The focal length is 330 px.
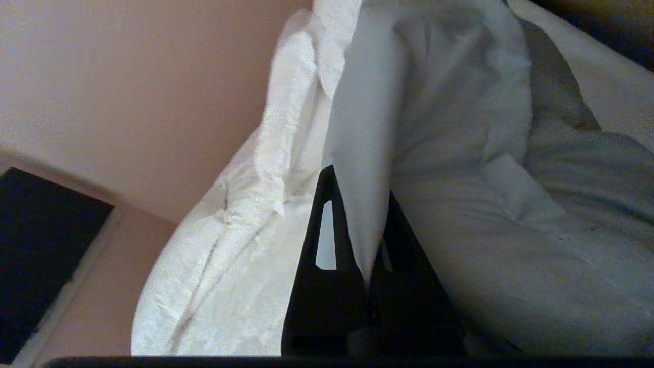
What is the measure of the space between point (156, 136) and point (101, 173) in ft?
2.002

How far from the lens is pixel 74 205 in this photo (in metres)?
2.475

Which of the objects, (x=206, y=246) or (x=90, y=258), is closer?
(x=206, y=246)

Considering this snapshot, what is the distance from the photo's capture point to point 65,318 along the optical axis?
2.071m

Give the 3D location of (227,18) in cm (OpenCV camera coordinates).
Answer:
(-56.8, -95.0, 184.6)

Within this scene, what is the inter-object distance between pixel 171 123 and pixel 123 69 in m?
0.432

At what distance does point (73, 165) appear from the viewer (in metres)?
2.459

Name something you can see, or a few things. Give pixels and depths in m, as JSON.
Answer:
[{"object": "peach wall", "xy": [127, 76], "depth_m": 2.019}]

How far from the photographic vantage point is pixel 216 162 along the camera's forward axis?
99.77 inches

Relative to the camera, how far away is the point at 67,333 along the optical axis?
2038mm

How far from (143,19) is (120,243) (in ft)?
5.523

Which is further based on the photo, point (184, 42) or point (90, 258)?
point (90, 258)

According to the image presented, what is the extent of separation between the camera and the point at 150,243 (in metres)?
2.739

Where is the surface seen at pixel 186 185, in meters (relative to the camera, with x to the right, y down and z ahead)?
(-1.153, -0.002, 2.685)

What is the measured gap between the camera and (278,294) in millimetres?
864

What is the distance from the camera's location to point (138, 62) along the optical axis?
196.4 centimetres

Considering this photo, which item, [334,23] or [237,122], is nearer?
[334,23]

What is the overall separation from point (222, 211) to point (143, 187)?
1.761 metres
